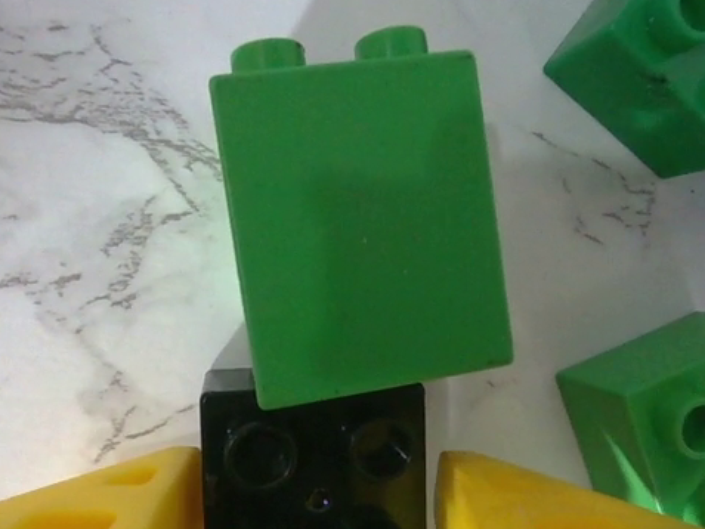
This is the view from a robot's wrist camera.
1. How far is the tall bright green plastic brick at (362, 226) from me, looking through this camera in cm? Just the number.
6.7
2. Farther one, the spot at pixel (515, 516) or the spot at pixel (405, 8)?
spot at pixel (405, 8)
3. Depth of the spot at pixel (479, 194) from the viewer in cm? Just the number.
7.0
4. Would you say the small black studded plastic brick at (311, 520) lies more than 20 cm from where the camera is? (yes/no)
No.
